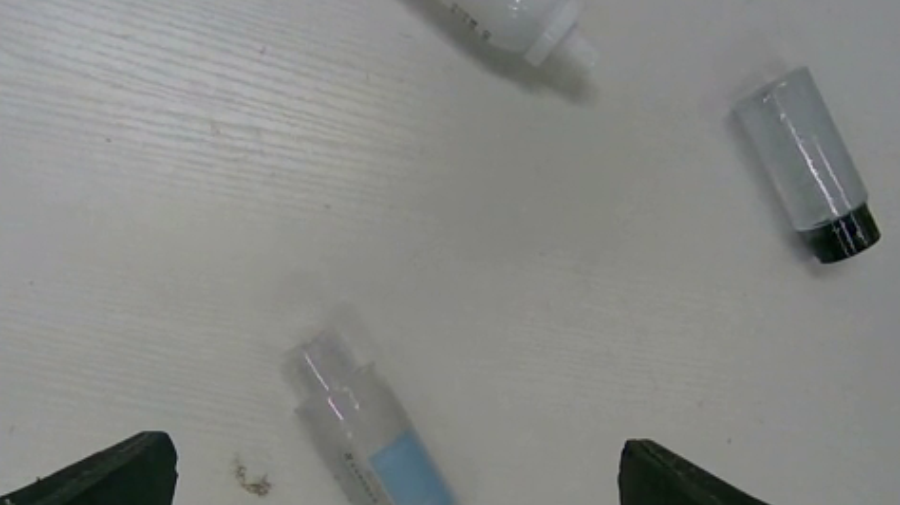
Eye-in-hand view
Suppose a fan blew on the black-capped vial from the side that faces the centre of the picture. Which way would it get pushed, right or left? right
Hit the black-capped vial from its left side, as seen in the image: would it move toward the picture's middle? no
